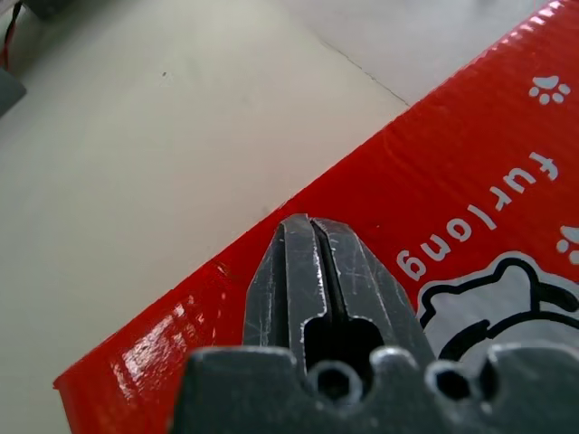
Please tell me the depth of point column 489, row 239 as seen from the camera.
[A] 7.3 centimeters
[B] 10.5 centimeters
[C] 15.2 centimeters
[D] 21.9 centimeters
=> B
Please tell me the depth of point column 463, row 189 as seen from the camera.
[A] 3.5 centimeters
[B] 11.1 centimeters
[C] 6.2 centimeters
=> B
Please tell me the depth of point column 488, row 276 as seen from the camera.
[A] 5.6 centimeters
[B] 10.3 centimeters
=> B
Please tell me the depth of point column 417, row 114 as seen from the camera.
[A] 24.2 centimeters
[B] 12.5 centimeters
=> B
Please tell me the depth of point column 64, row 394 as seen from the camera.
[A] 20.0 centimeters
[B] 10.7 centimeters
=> B
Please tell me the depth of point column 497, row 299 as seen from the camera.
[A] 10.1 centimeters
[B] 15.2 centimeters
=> A
